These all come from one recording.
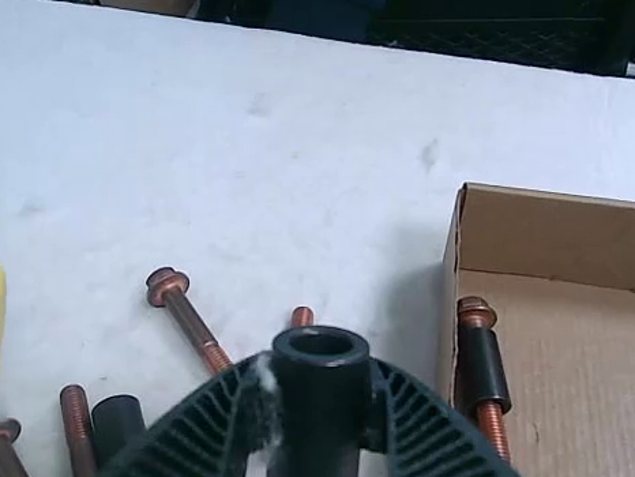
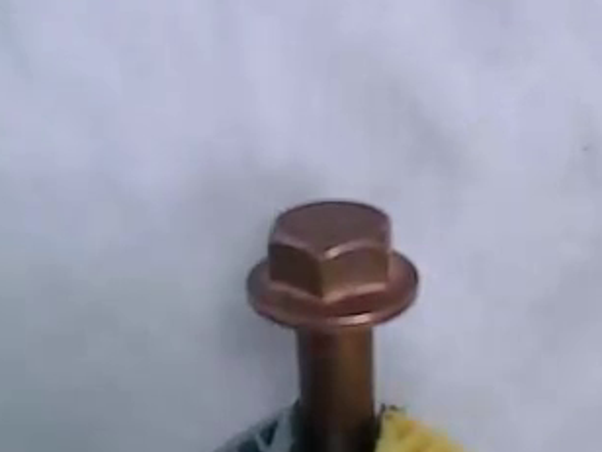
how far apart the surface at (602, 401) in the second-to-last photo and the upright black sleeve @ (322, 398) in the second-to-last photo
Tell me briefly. 183 millimeters or so.
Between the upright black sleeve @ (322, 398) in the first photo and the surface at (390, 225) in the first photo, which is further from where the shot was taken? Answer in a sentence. I think the surface at (390, 225) in the first photo.
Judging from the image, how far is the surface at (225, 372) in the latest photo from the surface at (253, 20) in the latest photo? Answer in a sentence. That's roughly 50 millimeters.
